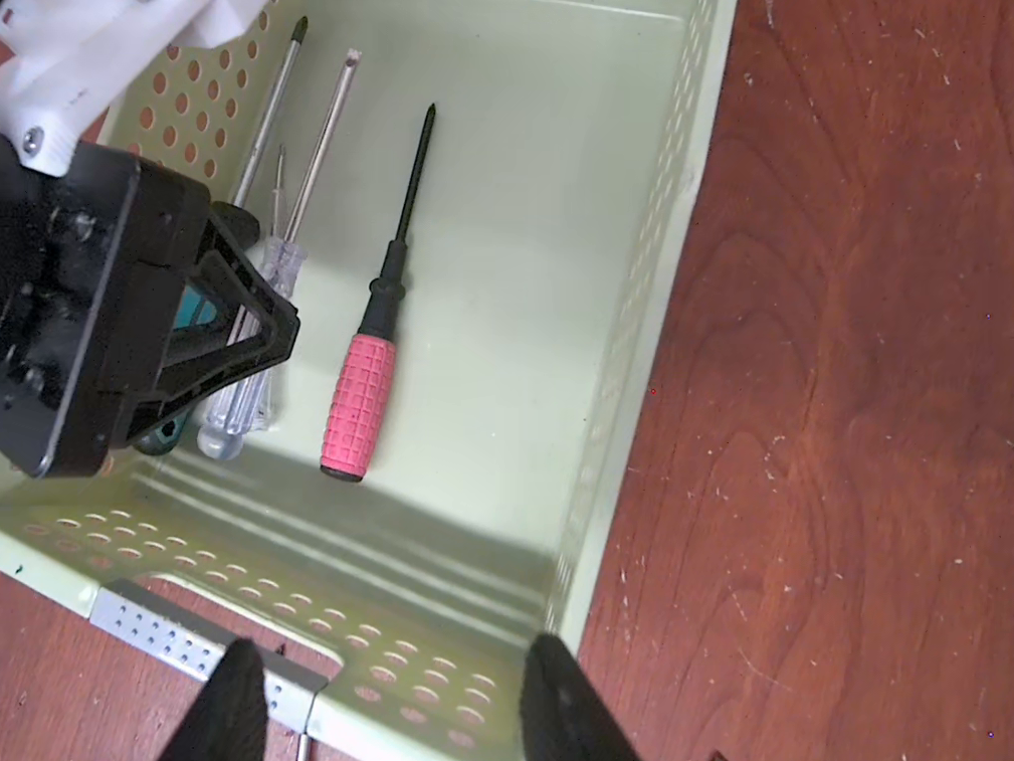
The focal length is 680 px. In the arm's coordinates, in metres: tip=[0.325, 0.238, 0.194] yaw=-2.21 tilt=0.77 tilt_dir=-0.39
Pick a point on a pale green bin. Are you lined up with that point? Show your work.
Pale green bin: pixel (414, 569)
Where the gripper would land if lowered vertically: (520, 570)
Gap right in the image: about -0.042 m
Gap up in the image: about 0.000 m
Image right, in the arm's axes = (cos(yaw), sin(yaw)) = (cos(-2.21), sin(-2.21)) = (-0.597, -0.803)
Image up, in the arm's axes = (-sin(yaw), cos(yaw)) = (0.803, -0.597)
Move = gap right * image right + gap up * image up = -0.042 * (-0.597, -0.803) + 0.000 * (0.803, -0.597) = (0.025, 0.034) m
New position = tip + move = (0.325, 0.238) + (0.025, 0.034) = (0.350, 0.272) m
Distance to move = sqrt(0.025^2 + 0.034^2) = 0.042 m
Lined up (within 0.02 m)? 0.042 >= 0.02, so no
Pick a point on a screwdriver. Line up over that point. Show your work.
Screwdriver: pixel (361, 397)
Where the gripper would land if lowered vertically: (520, 570)
Gap right in the image: about -0.060 m
Gap up in the image: about 0.062 m
Image right, in the arm's axes = (cos(yaw), sin(yaw)) = (cos(-2.21), sin(-2.21)) = (-0.597, -0.803)
Image up, in the arm's axes = (-sin(yaw), cos(yaw)) = (0.803, -0.597)
Move = gap right * image right + gap up * image up = -0.060 * (-0.597, -0.803) + 0.062 * (0.803, -0.597) = (0.086, 0.011) m
New position = tip + move = (0.325, 0.238) + (0.086, 0.011) = (0.411, 0.249) m
Distance to move = sqrt(0.086^2 + 0.011^2) = 0.087 m
Lined up before the move (within 0.02 m)? 0.087 >= 0.02, so no
